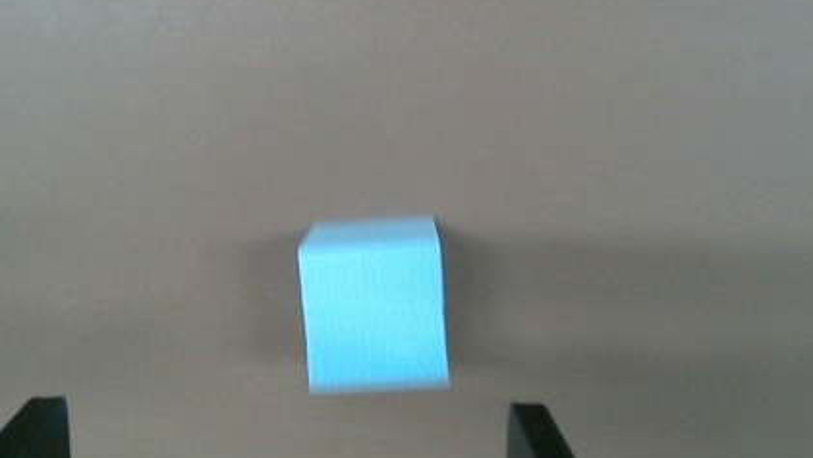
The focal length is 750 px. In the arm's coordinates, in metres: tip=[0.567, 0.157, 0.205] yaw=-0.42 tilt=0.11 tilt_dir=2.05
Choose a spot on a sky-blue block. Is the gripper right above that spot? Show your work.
Sky-blue block: pixel (371, 271)
Spot straight below the gripper: (345, 277)
Error right in the image ≈ 0.010 m
Error up in the image ≈ 0.002 m
Image right, in the arm's axes = (cos(yaw), sin(yaw)) = (cos(-0.42), sin(-0.42)) = (0.913, -0.408)
Image up, in the arm's axes = (-sin(yaw), cos(yaw)) = (0.408, 0.913)
Move = error right · image right + error up · image up = 0.010 · (0.913, -0.408) + 0.002 · (0.408, 0.913) = (0.010, -0.002) m
Goal = tip + move = (0.567, 0.157) + (0.010, -0.002) = (0.577, 0.155) m
Distance to move = √(0.010² + (-0.002)²) = 0.010 m
Lined up (within 0.02 m)? 0.010 < 0.02, so yes
